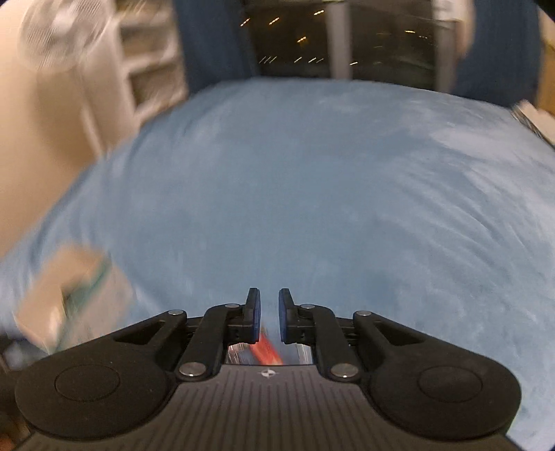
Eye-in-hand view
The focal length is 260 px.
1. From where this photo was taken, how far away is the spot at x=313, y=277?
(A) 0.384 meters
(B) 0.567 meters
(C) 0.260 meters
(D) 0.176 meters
(C) 0.260 meters
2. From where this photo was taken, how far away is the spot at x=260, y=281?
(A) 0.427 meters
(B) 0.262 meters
(B) 0.262 meters
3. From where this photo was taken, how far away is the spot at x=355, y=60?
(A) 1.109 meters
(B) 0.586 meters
(A) 1.109 meters
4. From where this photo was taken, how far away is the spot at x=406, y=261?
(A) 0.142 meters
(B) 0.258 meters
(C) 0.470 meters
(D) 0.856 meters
(B) 0.258 meters
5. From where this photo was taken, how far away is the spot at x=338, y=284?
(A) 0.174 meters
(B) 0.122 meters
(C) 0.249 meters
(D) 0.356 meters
(C) 0.249 meters
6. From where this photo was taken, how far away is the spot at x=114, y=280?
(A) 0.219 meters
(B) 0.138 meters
(A) 0.219 meters
